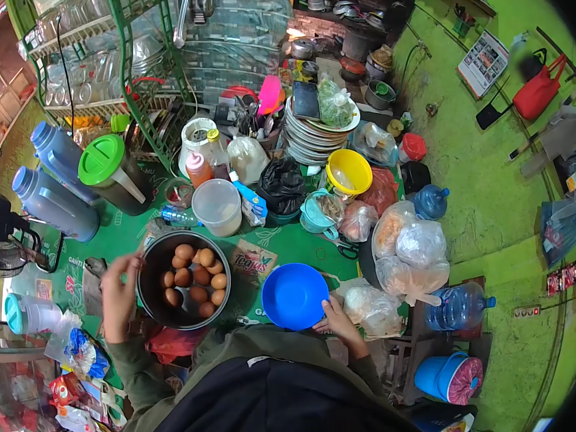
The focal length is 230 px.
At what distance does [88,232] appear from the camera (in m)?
0.53

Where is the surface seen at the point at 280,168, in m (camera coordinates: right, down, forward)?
(-0.020, -0.124, 0.589)

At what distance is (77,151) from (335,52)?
9.440ft

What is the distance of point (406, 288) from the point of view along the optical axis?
482 mm

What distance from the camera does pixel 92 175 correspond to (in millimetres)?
405

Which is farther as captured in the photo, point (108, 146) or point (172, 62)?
point (172, 62)

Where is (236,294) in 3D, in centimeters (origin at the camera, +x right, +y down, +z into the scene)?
(-14.4, 22.5, 61.4)

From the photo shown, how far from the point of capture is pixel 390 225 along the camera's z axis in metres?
0.54

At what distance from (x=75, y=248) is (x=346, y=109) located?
1.02 meters

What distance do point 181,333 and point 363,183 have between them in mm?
848

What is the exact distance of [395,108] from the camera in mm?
2195

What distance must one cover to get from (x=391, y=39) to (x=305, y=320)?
2.96 metres

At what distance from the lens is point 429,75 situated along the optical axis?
150.3 centimetres

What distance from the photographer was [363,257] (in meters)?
0.65

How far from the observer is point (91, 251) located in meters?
0.57

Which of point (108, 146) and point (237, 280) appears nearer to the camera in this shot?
point (108, 146)

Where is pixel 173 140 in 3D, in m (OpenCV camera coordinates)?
(-0.374, -0.251, 0.657)

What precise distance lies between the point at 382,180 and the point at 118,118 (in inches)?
36.59

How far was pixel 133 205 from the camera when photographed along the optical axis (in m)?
0.56

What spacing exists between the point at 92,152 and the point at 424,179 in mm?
1904
